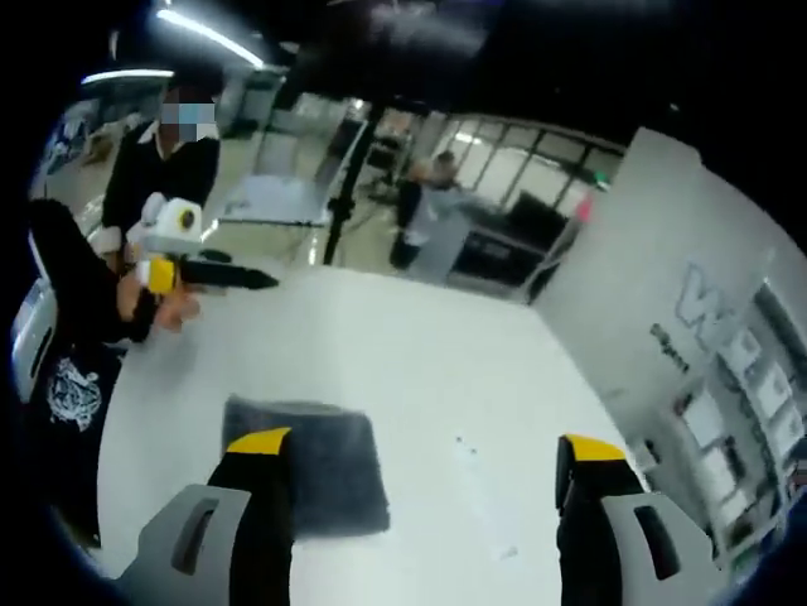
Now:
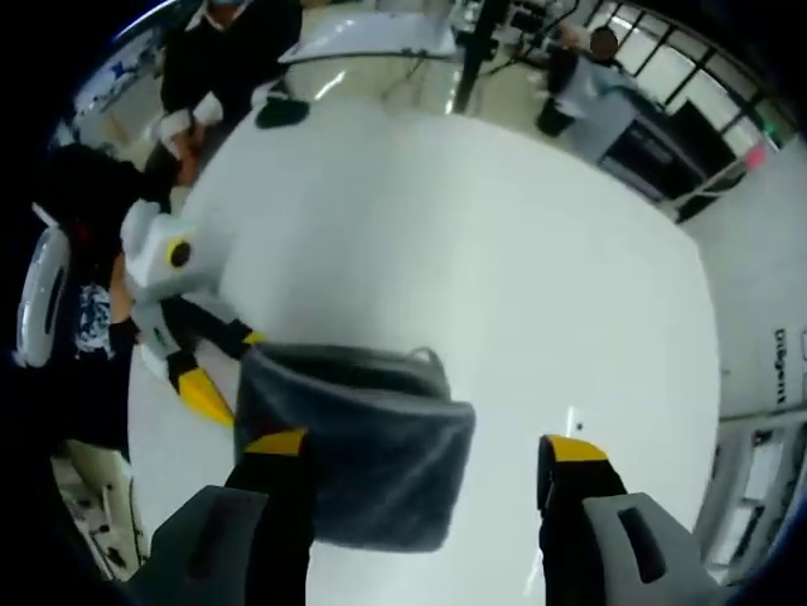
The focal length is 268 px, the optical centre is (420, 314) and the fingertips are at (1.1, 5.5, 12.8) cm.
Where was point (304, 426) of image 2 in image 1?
[285, 427]
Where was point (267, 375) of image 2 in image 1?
[245, 403]
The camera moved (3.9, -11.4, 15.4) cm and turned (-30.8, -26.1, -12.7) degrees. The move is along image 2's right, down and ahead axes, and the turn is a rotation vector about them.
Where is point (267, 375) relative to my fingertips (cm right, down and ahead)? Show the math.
Same point in image 1: (245, 403)
Lens distortion: too large to triangulate
Estimated depth: about 15.9 cm
Right of the camera: about -10.5 cm
Down from the camera: about 4.2 cm
Offset = (right, down, depth) - fingertips = (-10.5, 4.2, 15.9) - (1.1, 5.5, 12.8) = (-11.6, -1.3, 3.1) cm
If I closed now, would that point be between the fingertips? no
